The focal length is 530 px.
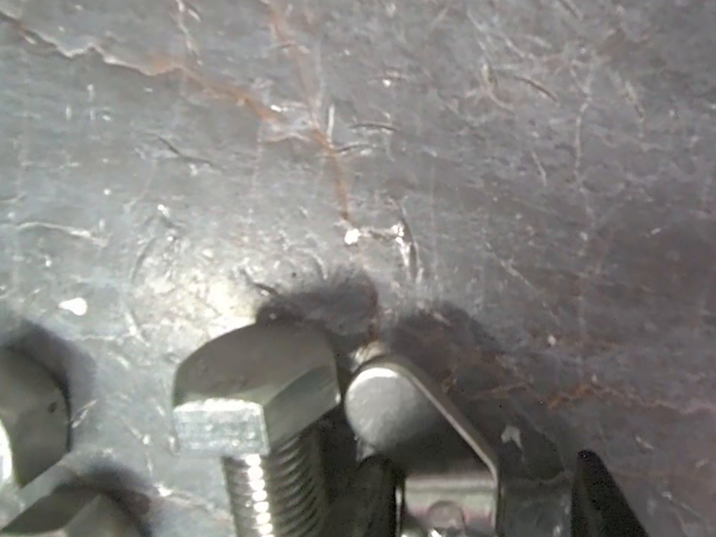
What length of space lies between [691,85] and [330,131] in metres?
0.06

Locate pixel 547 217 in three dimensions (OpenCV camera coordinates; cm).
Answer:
(3.3, -0.8, 8.9)

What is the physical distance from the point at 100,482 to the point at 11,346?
31 millimetres

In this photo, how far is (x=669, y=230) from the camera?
0.08m

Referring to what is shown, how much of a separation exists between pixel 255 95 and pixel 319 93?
0.01 meters

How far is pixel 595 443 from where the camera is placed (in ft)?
0.32

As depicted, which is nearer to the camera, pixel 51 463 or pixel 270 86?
pixel 270 86

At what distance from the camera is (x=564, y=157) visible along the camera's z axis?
3.35 inches

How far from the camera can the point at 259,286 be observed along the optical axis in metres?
0.11

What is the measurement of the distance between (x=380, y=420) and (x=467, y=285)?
2.6 cm

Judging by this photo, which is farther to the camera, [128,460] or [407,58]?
[128,460]

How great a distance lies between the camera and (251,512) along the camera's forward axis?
100 millimetres

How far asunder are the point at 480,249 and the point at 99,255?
0.07m

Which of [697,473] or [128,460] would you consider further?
[128,460]

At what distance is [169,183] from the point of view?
10.9cm

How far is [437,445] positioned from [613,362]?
34mm

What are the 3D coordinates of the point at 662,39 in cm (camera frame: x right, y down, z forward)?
(5.0, -3.5, 7.5)

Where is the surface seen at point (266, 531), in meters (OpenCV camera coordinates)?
(-0.013, 0.040, 0.101)

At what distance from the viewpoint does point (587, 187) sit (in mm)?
85

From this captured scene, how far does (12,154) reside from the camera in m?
0.12

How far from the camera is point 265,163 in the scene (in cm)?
10.2
